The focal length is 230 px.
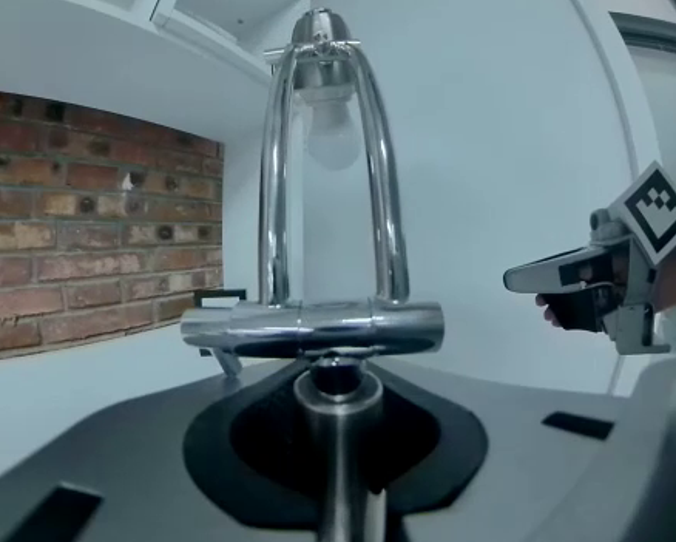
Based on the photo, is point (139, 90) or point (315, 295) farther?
point (315, 295)

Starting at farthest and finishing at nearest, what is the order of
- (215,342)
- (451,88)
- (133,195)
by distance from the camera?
(451,88) > (133,195) > (215,342)

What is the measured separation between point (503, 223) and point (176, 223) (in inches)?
31.61

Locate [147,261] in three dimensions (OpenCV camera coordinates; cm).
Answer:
(-41.4, -0.7, 42.0)

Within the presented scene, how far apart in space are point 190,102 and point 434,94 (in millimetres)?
623

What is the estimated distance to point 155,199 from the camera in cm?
41.3

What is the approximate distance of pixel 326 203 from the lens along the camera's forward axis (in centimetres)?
74.0

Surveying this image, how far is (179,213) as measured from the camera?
1.546 feet

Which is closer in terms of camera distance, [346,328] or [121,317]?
[346,328]

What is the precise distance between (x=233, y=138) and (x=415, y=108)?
1.680 ft

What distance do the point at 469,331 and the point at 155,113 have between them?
0.89 metres

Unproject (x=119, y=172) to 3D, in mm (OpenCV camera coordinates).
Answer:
(-445, -186, 332)

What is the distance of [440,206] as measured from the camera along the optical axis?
58.5 cm

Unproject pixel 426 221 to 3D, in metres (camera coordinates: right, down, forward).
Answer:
(0.244, -0.130, 0.610)

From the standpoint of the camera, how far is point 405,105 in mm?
569

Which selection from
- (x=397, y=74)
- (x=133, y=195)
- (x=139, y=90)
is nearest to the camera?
(x=139, y=90)

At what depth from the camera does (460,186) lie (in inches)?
21.69

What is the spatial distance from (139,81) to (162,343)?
0.48 m

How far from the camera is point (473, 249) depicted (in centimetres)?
56.6

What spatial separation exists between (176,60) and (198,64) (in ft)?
0.10

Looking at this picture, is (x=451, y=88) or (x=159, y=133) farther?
(x=451, y=88)

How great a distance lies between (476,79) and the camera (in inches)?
18.23

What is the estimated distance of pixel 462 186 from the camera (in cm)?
54.9
